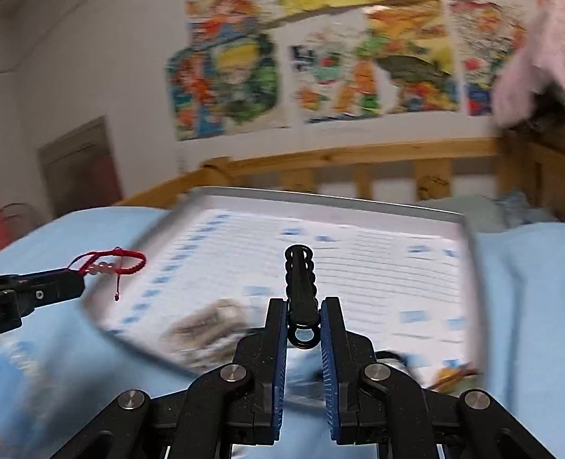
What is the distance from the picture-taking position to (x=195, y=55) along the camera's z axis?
113.3cm

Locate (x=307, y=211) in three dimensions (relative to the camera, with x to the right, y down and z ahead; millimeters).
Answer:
(30, -22, 408)

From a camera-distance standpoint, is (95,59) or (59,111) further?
(59,111)

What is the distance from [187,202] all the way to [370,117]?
29.81 inches

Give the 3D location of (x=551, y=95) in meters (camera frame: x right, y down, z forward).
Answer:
(0.523, -0.262, 0.449)

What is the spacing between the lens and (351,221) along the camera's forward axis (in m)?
0.390

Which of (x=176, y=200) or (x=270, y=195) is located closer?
(x=270, y=195)

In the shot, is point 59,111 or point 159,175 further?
point 59,111

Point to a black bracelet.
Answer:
[300, 286]

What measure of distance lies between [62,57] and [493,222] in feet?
7.158

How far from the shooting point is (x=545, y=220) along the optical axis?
0.598 m

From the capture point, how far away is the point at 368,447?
172 mm

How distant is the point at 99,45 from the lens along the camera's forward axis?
50.92 inches

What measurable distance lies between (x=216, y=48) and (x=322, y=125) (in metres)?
0.504

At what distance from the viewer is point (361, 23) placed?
879 mm

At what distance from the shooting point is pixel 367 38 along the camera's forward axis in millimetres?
892

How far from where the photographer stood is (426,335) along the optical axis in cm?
24.3

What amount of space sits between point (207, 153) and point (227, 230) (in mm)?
947
